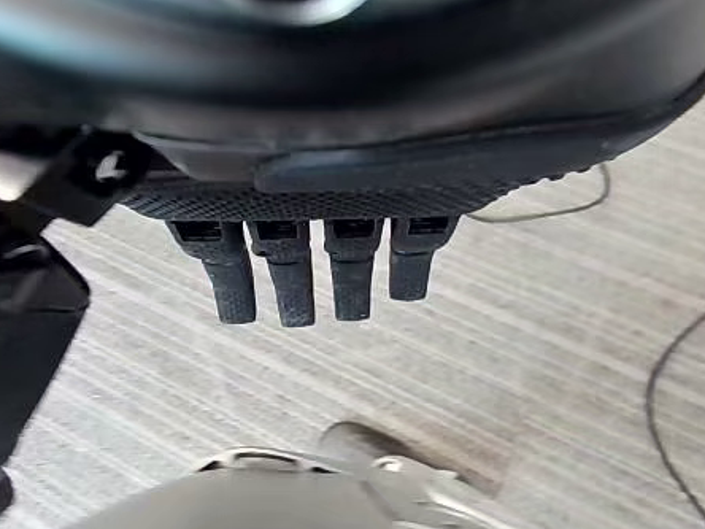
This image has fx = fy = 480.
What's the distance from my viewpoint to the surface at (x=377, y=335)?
637 mm
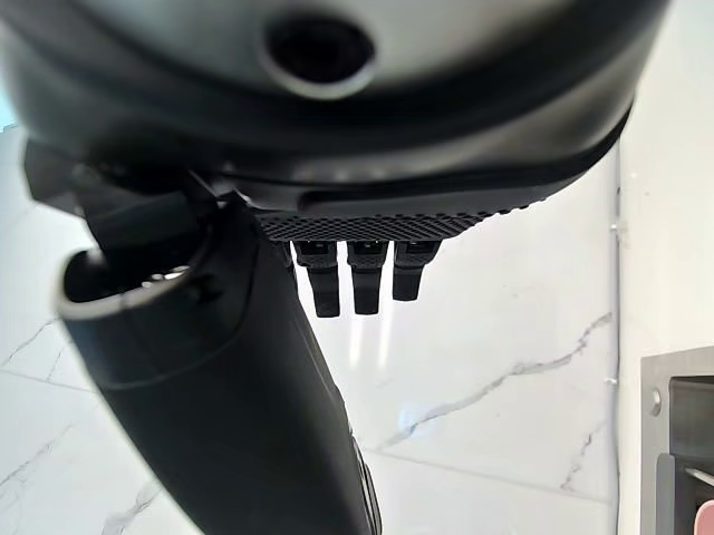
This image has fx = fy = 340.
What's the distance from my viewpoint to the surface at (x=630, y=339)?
358 mm
